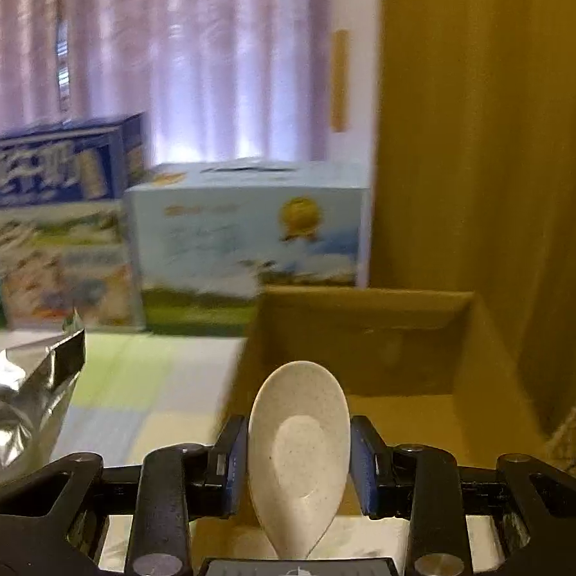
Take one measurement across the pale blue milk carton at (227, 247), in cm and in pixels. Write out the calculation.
Actual span ~ 26.8 cm
Edges: (137, 253), (366, 240)
Apparent span = sqrt((366 - 137)**2 + (253 - 240)**2) = 229 px
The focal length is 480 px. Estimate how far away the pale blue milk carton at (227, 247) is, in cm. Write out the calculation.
Distance from the camera = focal length * actual span / apparent span = 480 * 26.8 / 229 = 56.2 cm
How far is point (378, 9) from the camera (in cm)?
53.1
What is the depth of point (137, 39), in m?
1.234
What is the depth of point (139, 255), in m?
0.554
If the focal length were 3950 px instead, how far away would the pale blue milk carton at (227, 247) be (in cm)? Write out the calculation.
Distance from the camera = focal length * actual span / apparent span = 3950 * 26.8 / 229 = 462.3 cm
